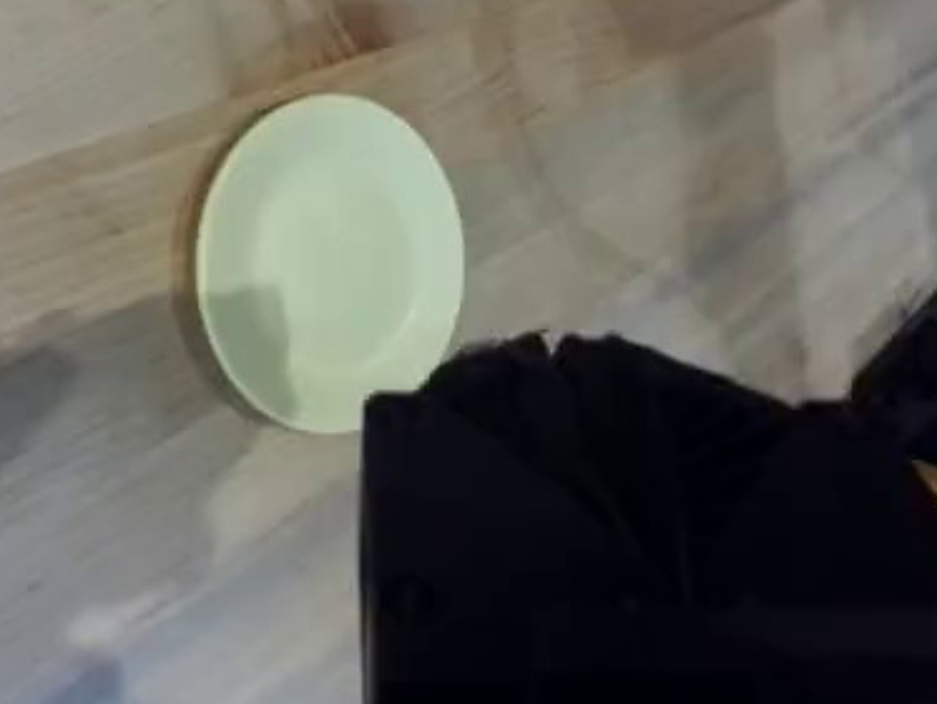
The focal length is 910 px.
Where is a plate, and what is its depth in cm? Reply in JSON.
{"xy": [330, 262], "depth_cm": 31.7}
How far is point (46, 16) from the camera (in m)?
0.25
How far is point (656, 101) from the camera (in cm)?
44.0
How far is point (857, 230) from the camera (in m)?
0.59
